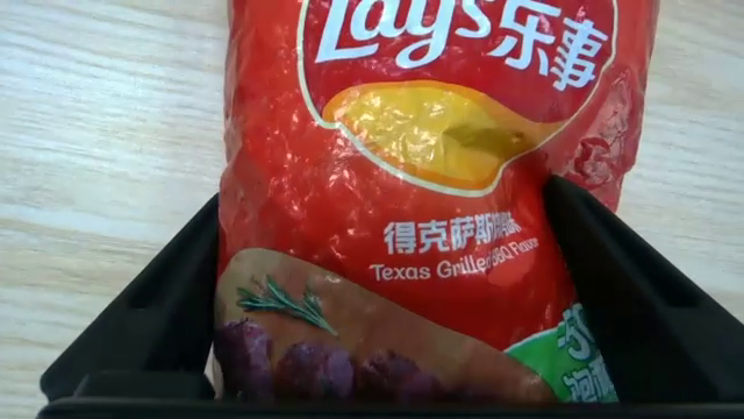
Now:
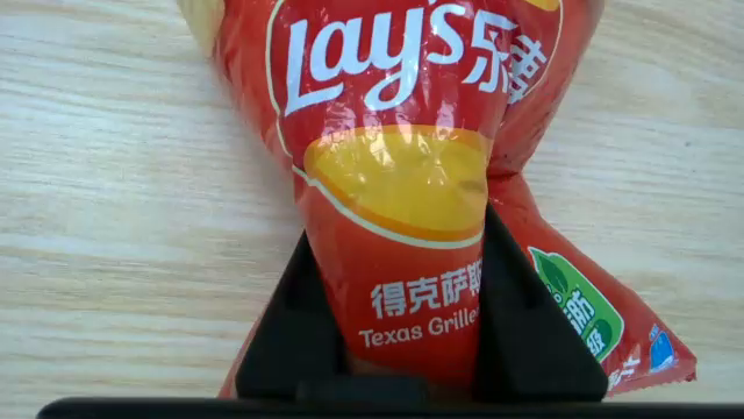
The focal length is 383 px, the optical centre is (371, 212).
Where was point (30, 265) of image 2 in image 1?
[35, 241]
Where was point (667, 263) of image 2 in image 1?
[738, 280]
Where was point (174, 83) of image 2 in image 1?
[203, 47]
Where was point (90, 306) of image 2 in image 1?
[98, 290]
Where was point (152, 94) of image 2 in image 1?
[178, 59]
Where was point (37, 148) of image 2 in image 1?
[48, 111]
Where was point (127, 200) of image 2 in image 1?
[144, 175]
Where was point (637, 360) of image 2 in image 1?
hidden
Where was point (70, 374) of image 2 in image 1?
hidden
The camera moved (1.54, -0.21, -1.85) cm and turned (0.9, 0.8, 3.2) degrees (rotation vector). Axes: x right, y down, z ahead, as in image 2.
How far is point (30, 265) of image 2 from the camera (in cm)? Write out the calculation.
Match in image 1: (35, 241)
Lens distortion: small
With the camera's turn undone = (35, 241) rotated by (-0.9, -0.8, -3.2) degrees = (27, 267)
Parallax in x = 27 − 30 = -3 px, too small to triangulate
Depth by eye ≈ 16.3 cm
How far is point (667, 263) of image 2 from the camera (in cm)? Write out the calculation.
Match in image 1: (738, 280)
Lens distortion: small
With the camera's turn undone = (738, 280) rotated by (-0.9, -0.8, -3.2) degrees = (732, 265)
Parallax in x = 732 − 667 = 65 px
Pixels from centre = 732 − 371 = 361 px
Depth = (focal length × move right − pixels from centre × move ahead) / parallax = (383 × 1.54 − 361 × (-1.85)) / 65 = (589.82 − (-667.85)) / 65 = 1257.67 / 65 = 19.3 cm
